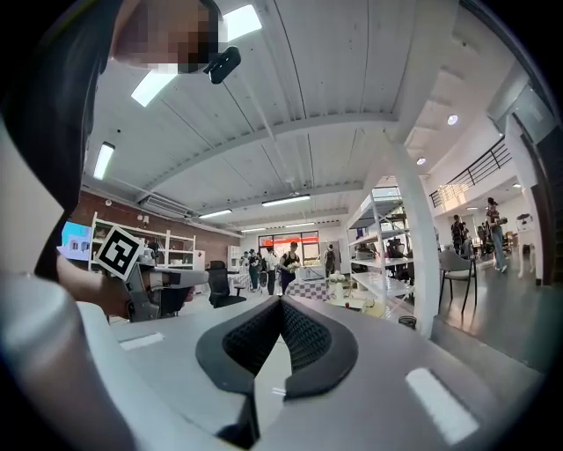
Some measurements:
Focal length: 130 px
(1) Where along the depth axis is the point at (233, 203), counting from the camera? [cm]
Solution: Looks like 374.2cm.
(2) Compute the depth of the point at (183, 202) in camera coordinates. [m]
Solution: That's 3.369m.
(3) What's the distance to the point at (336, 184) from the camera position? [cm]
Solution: Approximately 305.5cm.
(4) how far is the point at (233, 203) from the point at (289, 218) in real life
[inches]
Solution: Roughly 83.0in in a straight line.
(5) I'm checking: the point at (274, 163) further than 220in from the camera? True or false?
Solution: False
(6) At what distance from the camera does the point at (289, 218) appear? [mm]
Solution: Estimated at 4911mm.
